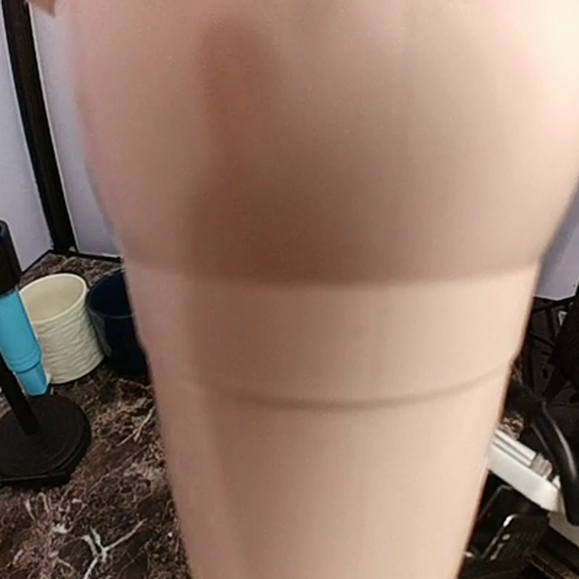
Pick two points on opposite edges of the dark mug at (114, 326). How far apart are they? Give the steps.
Actual size ≈ 10.6 cm
Opposite edges: (102, 278), (127, 374)
Size in pixels = √((127 - 102)² + (374 - 278)²) = 99 px
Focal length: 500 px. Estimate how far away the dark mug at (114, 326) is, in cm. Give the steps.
Depth = focal length · actual size / size in pixels = 500 · 10.6 / 99 = 53.5 cm
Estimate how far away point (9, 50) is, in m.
0.551
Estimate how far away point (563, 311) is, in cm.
60.3
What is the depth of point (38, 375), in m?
0.365
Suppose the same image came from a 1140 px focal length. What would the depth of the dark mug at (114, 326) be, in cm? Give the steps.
Depth = focal length · actual size / size in pixels = 1140 · 10.6 / 99 = 122.1 cm
